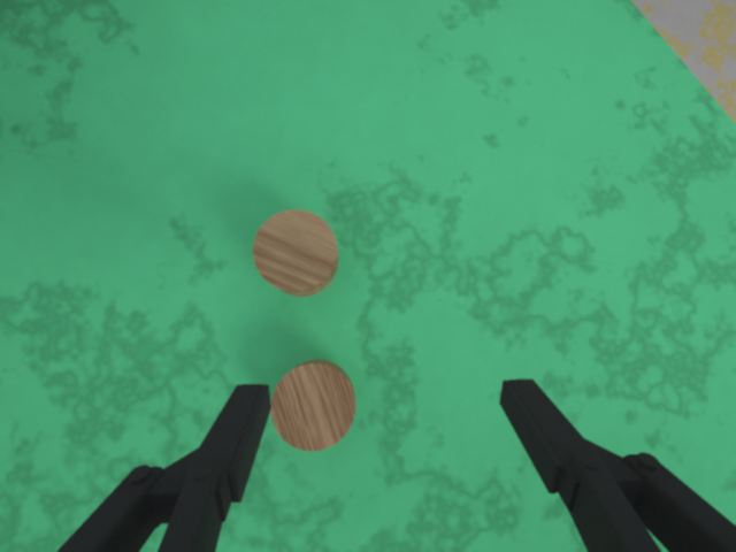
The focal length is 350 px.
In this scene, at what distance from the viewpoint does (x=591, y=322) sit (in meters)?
0.197

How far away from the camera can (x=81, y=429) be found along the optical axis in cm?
17.2

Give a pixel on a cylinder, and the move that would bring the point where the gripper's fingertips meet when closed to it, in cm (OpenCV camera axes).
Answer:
[313, 405], offset (-3.1, 1.7, 3.4)

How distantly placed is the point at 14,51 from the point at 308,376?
24.5cm

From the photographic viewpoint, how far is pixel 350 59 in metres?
0.211

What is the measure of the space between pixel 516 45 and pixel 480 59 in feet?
0.086

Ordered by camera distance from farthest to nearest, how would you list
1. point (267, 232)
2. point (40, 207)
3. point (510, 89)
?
1. point (510, 89)
2. point (40, 207)
3. point (267, 232)

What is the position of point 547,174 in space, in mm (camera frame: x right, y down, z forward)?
(106, -60, 209)

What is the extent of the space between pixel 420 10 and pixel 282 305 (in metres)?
0.198

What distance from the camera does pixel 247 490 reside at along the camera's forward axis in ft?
0.568

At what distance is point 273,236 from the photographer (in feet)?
0.538

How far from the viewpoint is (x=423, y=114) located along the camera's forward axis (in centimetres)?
20.9

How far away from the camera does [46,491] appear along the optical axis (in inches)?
6.59

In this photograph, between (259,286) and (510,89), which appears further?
(510,89)

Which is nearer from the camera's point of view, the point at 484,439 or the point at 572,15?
the point at 484,439

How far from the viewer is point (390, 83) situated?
8.30 inches

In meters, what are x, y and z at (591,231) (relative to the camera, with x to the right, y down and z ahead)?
(0.129, -0.026, 0.205)

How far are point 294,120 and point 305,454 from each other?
18.1 centimetres
